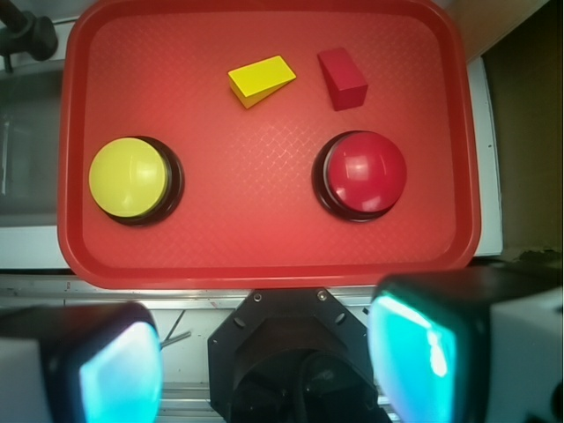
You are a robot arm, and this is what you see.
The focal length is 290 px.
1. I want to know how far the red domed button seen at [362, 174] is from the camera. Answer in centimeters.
around 25.5 centimeters
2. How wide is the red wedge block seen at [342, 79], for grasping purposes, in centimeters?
around 3.4 centimeters
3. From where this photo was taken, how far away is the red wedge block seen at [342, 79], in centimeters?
around 27.2 centimeters
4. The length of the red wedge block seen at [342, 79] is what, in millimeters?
around 64 millimeters
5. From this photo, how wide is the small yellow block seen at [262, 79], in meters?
around 0.034 meters
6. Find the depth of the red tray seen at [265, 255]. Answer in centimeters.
around 28.3 centimeters
